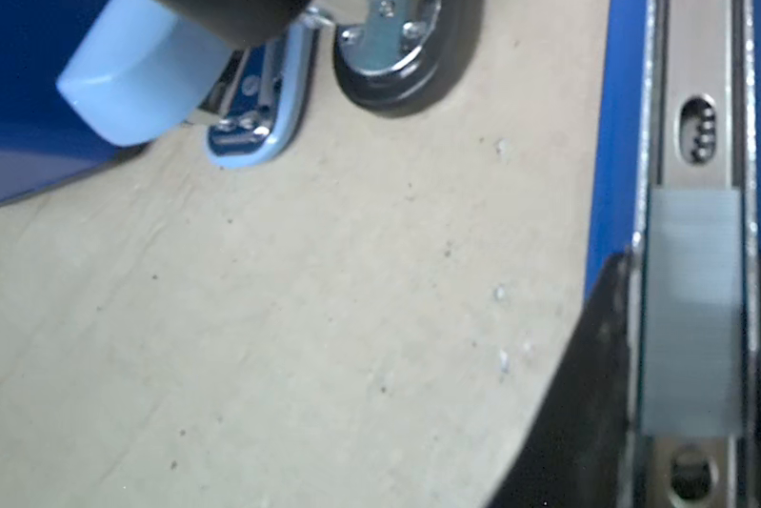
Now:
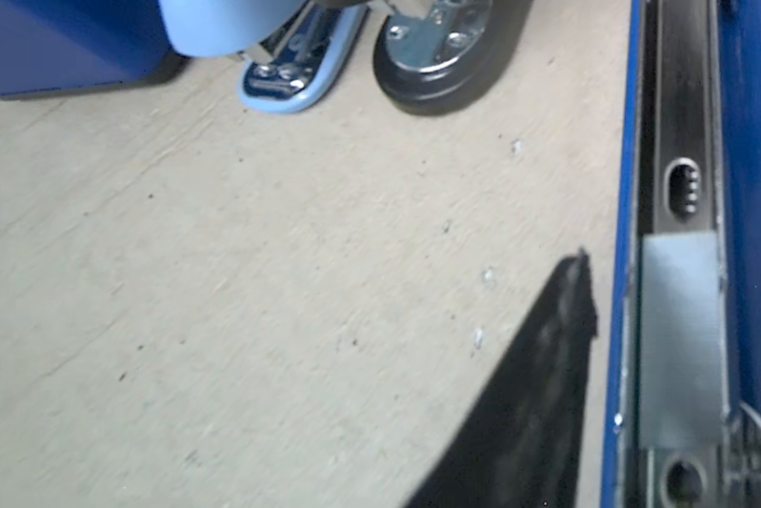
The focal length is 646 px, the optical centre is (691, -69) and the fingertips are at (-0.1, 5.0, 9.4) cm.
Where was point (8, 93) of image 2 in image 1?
out of view
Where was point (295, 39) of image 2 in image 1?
[247, 83]
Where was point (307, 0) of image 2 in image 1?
[231, 49]
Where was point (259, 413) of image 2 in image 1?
[309, 477]
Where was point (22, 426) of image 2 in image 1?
out of view
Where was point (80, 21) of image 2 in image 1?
[16, 130]
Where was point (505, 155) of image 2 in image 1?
[491, 159]
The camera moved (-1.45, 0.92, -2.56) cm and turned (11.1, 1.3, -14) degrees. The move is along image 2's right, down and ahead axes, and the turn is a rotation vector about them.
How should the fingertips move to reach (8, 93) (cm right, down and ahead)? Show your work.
In image 1: out of view, so can't triangulate
Depth by eye ≈ 18.3 cm
Right of the camera ≈ -19.5 cm
Down from the camera ≈ 4.3 cm
From the fingertips = (right, down, depth) - fingertips = (-19.5, 4.3, 18.3) - (-0.1, 5.0, 9.4) = (-19.4, -0.7, 8.9) cm
If I closed now, would that point be between the fingertips? no
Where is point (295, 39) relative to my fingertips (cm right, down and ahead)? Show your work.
In image 1: (247, 83)
Lens distortion: small
Corrected for the turn = (247, 83) rotated by (-11.1, -1.3, 14) degrees = (161, 100)
Disparity in x = 161 - 295 = -134 px
Pixels from centre = 161 - 691 = -530 px
Depth = (focal length · move right - pixels from centre · move ahead) / disparity = (646 · (-1.45) - (-530) · (-2.56)) / (-134) = (-936.7 - 1356.8) / (-134) = -2293.5 / (-134) = 17.1 cm
Right of the camera ≈ -10.5 cm
Down from the camera ≈ 2.7 cm
From the fingertips = (right, down, depth) - fingertips = (-10.5, 2.7, 17.1) - (-0.1, 5.0, 9.4) = (-10.4, -2.3, 7.7) cm
If I closed now, would that point be between the fingertips? no
